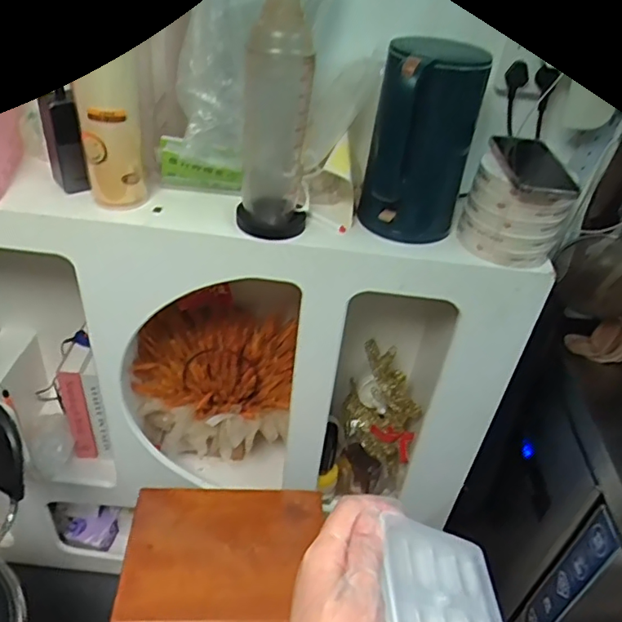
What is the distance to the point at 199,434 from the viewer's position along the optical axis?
112.0cm

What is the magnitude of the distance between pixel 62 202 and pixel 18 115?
0.781 feet

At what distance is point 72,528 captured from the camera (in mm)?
1433

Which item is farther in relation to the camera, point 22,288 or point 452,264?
point 22,288

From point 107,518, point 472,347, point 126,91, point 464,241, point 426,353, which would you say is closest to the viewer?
point 126,91

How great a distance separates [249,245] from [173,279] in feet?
0.497

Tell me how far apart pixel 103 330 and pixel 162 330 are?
0.816 feet

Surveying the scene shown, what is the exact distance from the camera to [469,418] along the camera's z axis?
1.036 m

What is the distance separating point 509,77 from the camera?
35.40 inches

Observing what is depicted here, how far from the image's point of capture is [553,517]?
3.301 ft

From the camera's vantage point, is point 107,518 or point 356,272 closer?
point 356,272

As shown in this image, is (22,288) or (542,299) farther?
(22,288)

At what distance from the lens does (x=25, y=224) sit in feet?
2.663

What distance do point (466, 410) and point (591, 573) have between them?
1.032 ft

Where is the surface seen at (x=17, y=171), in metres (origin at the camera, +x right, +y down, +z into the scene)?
(-0.461, -0.220, 0.867)

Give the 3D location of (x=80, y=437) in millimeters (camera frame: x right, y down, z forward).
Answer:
(-510, 281, 1219)

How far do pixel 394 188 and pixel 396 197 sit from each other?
0.012 meters

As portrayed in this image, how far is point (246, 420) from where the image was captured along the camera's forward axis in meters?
1.163

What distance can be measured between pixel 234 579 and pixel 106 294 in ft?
1.591

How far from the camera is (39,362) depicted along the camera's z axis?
1.326m

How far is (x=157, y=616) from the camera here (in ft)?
2.590

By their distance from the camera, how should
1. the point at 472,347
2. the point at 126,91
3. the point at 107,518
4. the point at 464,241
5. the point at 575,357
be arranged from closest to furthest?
1. the point at 126,91
2. the point at 464,241
3. the point at 472,347
4. the point at 575,357
5. the point at 107,518

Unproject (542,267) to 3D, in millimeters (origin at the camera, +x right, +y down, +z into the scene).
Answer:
(331, -63, 790)
